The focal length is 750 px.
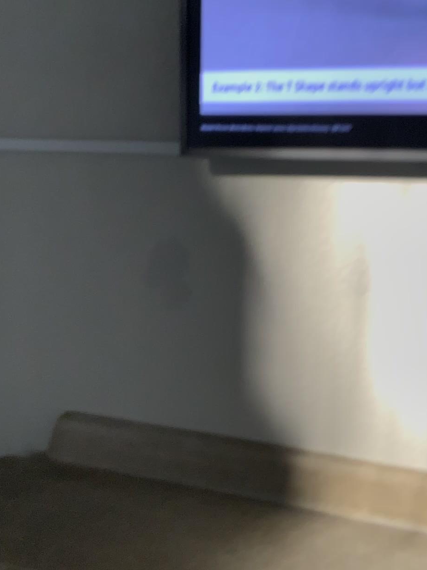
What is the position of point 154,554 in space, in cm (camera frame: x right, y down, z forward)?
(-14, 65, 180)

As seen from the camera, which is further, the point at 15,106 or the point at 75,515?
the point at 15,106

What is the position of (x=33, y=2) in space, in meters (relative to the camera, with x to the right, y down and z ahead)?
(-0.49, -0.76, 2.03)

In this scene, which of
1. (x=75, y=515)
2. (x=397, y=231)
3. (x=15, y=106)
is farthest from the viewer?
(x=15, y=106)

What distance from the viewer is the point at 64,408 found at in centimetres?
229

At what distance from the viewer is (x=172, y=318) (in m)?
2.10

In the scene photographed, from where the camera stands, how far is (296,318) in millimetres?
1979

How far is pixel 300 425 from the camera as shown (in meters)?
2.04

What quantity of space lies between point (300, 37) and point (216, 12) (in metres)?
0.21

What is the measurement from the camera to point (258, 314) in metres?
2.01

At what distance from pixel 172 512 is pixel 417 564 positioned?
638mm

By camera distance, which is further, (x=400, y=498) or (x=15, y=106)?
(x=15, y=106)

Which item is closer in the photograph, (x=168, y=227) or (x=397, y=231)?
(x=397, y=231)

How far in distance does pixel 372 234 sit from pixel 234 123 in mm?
434

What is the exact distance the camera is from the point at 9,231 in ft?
7.28

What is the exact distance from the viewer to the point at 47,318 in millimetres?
2242

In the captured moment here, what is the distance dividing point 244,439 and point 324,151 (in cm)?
82

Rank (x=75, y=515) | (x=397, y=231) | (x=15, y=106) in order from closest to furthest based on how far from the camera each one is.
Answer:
(x=397, y=231) < (x=75, y=515) < (x=15, y=106)

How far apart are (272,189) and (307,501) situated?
33.0 inches

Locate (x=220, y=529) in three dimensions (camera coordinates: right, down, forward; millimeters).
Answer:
(18, 631, 1917)

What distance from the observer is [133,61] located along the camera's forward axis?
1971 millimetres

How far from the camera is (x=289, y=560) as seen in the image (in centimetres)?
178

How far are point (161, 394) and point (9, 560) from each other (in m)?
0.63
